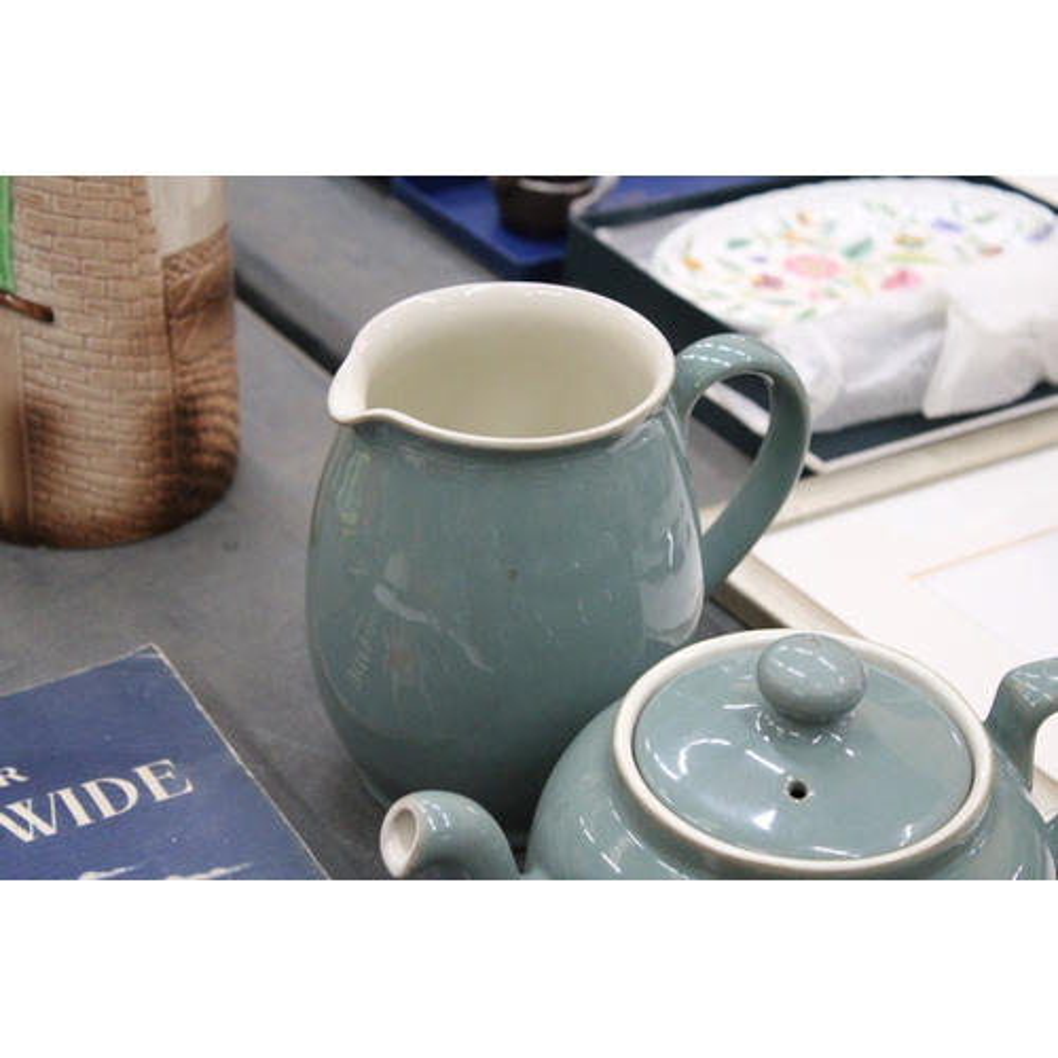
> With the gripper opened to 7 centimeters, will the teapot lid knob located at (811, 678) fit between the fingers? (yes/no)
Yes.
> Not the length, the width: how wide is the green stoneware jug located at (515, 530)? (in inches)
6 inches.
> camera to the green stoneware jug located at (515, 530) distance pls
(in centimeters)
65 centimeters.
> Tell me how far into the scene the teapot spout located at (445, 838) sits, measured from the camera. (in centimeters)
60 centimeters.
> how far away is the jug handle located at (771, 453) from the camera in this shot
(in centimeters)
76 centimeters.
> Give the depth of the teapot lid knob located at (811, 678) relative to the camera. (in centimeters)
60 centimeters.
